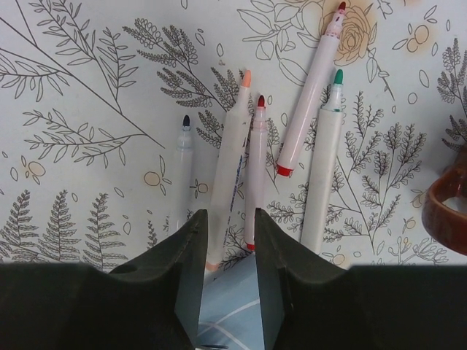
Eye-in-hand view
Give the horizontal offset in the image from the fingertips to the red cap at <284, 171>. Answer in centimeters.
right 2.9 centimeters
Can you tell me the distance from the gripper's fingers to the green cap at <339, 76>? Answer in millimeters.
88 millimeters
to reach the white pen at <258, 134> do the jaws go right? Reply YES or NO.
YES
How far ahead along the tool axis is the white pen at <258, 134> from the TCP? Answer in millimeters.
32 millimeters
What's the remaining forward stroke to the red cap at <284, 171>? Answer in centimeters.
2.0 centimeters
